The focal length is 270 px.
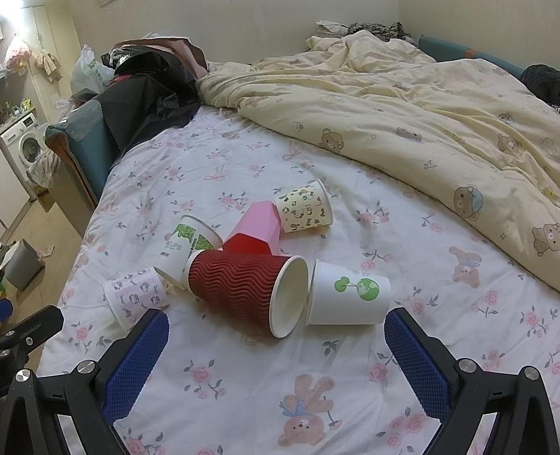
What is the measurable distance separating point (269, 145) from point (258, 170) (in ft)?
0.336

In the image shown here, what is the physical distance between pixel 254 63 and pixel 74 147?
3.785ft

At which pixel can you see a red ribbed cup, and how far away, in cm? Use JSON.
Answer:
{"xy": [248, 293], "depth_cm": 24.4}

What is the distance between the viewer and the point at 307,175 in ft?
1.620

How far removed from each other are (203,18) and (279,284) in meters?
1.651

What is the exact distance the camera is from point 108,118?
22.05 inches

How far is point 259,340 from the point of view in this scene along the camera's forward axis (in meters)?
0.272

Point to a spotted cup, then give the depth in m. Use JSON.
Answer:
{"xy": [304, 207], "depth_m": 0.356}

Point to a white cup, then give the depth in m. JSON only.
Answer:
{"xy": [349, 293], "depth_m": 0.242}

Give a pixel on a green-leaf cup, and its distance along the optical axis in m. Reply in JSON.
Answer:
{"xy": [187, 245], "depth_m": 0.313}

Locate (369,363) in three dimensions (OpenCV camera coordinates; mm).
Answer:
(93, 139, 235)

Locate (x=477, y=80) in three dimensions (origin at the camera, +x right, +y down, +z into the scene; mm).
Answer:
(584, -439, 525)

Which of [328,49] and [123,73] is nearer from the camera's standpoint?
[123,73]

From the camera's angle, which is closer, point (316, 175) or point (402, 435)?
point (402, 435)

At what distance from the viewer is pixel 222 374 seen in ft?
0.808

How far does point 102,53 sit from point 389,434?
2018mm

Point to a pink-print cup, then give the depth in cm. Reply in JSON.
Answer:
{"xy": [134, 295], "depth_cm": 26.5}

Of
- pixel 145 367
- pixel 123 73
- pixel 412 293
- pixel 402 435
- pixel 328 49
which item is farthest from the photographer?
pixel 328 49

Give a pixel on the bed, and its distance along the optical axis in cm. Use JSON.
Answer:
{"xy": [330, 379], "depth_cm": 22.9}

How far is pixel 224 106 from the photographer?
2.679 feet

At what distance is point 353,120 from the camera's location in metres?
0.480

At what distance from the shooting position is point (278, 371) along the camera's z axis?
0.796 ft

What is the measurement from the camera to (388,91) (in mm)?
655
